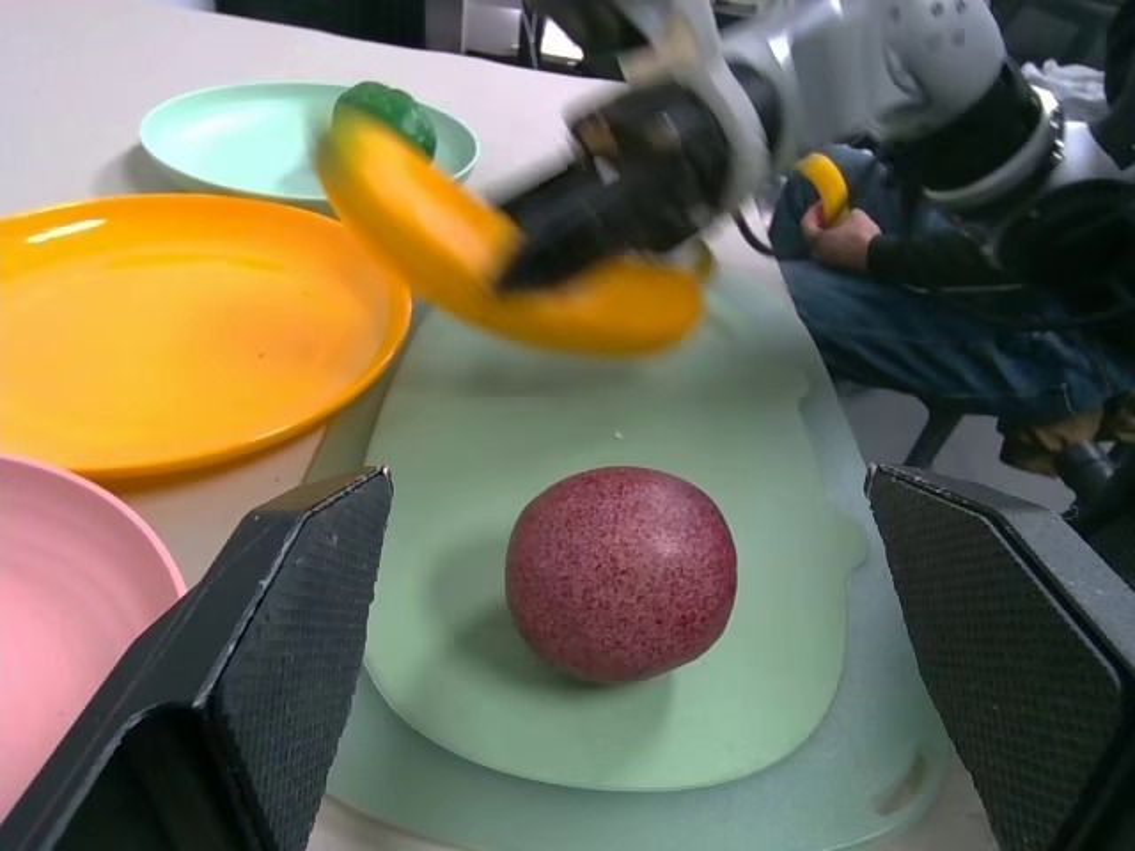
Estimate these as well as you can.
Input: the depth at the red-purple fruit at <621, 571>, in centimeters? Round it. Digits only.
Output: 17
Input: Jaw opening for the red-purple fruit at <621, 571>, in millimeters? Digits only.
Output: 59
